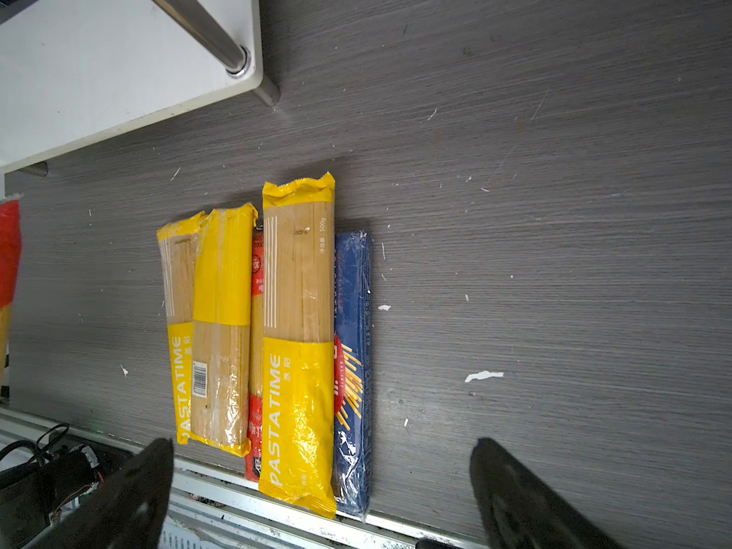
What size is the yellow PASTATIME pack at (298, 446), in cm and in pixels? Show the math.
Real span ≈ 15.5 cm
Endpoints: (297, 504), (302, 342)
Span in pixels = sqrt((302 - 297)^2 + (504 - 342)^2) = 162 px
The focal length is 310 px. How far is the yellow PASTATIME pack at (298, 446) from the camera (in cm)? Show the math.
Distance from the camera = focal length * real span / span in pixels = 310 * 15.5 / 162 = 29.7 cm
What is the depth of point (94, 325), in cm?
50.6
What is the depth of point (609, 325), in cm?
26.3
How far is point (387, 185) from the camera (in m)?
0.332
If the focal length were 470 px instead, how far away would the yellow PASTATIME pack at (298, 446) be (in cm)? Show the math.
Distance from the camera = focal length * real span / span in pixels = 470 * 15.5 / 162 = 45.0 cm
